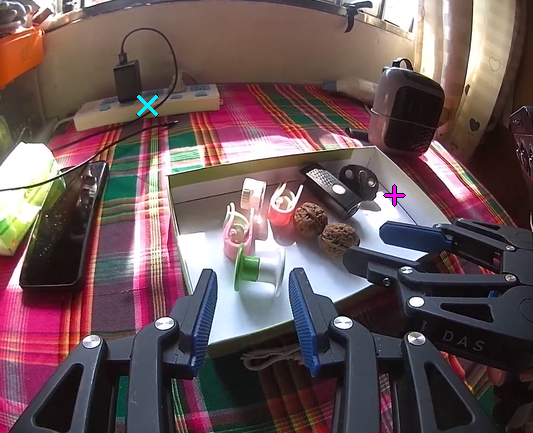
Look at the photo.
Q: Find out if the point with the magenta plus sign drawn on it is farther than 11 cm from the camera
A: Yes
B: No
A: A
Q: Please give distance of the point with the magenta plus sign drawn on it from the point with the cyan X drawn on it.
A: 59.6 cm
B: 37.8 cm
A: B
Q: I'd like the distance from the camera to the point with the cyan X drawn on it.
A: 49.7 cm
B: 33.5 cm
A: B
